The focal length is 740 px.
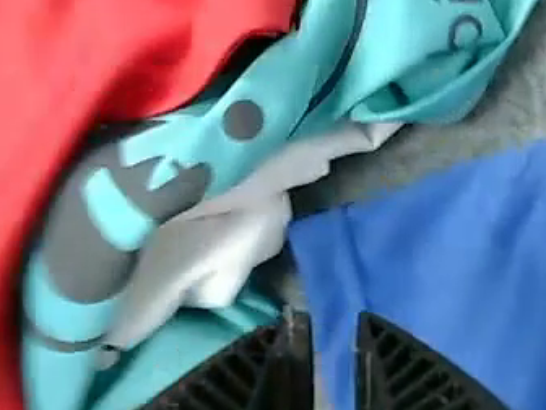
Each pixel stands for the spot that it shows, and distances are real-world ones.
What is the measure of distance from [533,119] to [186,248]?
0.11 meters

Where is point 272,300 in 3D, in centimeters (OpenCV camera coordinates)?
(0.0, 2.9, 22.2)

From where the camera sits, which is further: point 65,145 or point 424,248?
point 424,248

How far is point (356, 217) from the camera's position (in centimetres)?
22.2

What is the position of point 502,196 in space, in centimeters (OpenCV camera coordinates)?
(6.8, -0.3, 21.3)

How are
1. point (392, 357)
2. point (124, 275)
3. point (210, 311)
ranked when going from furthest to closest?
point (210, 311), point (124, 275), point (392, 357)

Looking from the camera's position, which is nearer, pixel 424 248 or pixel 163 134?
pixel 163 134

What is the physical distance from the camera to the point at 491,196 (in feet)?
0.70

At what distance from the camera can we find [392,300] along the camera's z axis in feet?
0.70

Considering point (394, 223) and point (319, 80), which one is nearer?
point (319, 80)

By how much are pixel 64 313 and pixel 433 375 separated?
9.6 centimetres

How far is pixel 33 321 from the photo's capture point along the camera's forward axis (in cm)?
17.8

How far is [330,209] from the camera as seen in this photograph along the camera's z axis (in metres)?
0.22

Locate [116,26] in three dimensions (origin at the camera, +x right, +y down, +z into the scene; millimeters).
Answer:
(-37, -42, 179)

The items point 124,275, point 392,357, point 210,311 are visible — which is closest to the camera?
point 392,357

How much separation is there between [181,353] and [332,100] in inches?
3.05

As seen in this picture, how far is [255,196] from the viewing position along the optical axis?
0.19 meters

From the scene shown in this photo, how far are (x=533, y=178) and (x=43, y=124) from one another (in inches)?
5.29

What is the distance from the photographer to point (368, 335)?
0.409 feet

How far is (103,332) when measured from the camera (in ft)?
0.58

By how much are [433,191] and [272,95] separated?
0.230 ft

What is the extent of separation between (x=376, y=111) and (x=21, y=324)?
103mm

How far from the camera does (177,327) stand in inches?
7.89
